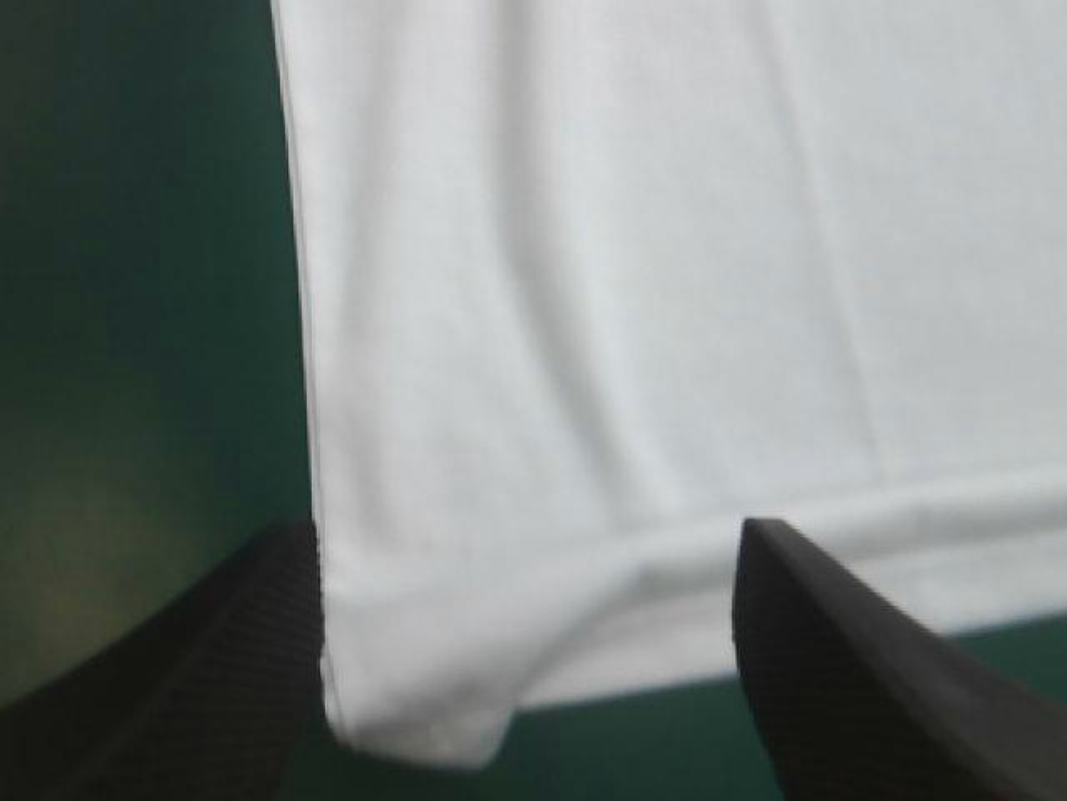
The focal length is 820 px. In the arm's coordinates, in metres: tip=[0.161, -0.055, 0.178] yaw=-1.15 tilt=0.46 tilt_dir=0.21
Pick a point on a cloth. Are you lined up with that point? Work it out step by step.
Cloth: at (661, 271)
Spot straight below the gripper: (496, 510)
Offset right in the image ≈ 0.049 m
Offset up in the image ≈ 0.065 m
Image right, in the arm's axes = (cos(yaw), sin(yaw)) = (cos(-1.15), sin(-1.15)) = (0.408, -0.913)
Image up, in the arm's axes = (-sin(yaw), cos(yaw)) = (0.913, 0.408)
Move = offset right * image right + offset up * image up = 0.049 * (0.408, -0.913) + 0.065 * (0.913, 0.408) = (0.079, -0.018) m
Goal = tip + move = (0.161, -0.055) + (0.079, -0.018) = (0.240, -0.073) m
Length of the move = sqrt(0.079^2 + (-0.018)^2) = 0.081 m
Lined up (within 0.02 m)? 0.081 >= 0.02, so no
